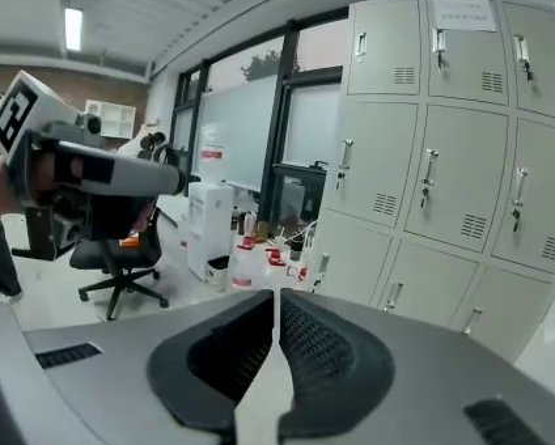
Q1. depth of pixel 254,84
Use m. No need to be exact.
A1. 1.9m

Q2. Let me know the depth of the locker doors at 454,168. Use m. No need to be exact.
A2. 0.5m

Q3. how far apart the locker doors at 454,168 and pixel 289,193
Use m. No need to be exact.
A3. 1.5m

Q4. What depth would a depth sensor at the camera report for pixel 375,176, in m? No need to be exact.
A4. 0.6m

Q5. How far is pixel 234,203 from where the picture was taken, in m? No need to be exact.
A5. 2.5m

